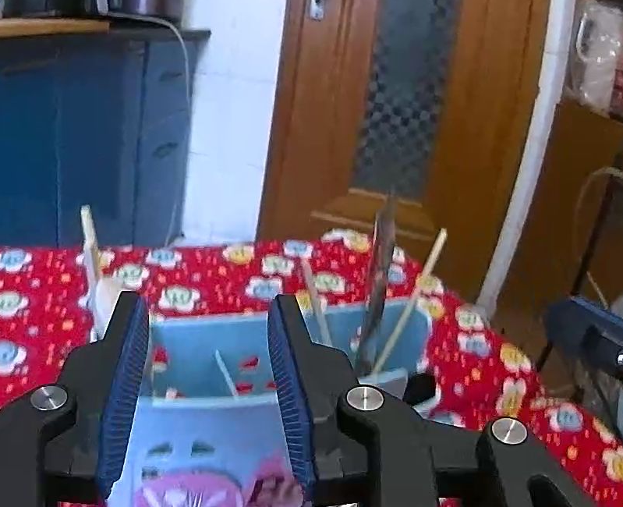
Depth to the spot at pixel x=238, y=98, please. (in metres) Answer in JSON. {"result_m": 1.57}
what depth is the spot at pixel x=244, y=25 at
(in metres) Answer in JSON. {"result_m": 1.46}
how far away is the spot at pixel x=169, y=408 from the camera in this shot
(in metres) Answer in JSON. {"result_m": 0.19}
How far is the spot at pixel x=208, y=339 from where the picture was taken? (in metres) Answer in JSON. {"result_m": 0.25}
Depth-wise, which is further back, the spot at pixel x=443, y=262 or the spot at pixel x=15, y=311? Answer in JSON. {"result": "spot at pixel x=443, y=262"}
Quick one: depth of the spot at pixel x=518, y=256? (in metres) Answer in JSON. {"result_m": 1.50}
